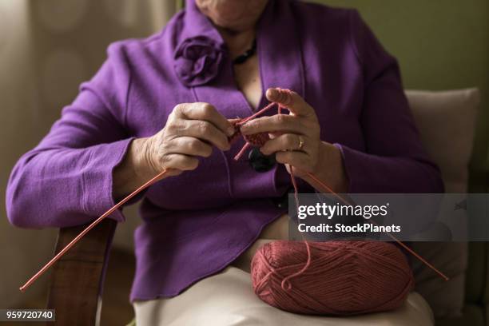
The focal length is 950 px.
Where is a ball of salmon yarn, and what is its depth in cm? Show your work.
Position in the image: (331, 277)
Opposite edges: (252, 274), (413, 279)
Size in the image = √((413 − 252)² + (279 − 274)²) = 161 px
Real size ≈ 16.7 cm
Depth = focal length × real size / size in the image = 950 × 16.7 / 161 = 98.5 cm
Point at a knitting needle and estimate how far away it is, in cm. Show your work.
Position in the image: (89, 228)
Opposite edges: (19, 288), (164, 168)
Size in the image = √((164 − 19)² + (288 − 168)²) = 188 px
Real size ≈ 19.7 cm
Depth = focal length × real size / size in the image = 950 × 19.7 / 188 = 99.5 cm
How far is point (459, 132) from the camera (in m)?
1.295
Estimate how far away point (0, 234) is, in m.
1.451
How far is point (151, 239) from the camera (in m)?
1.176
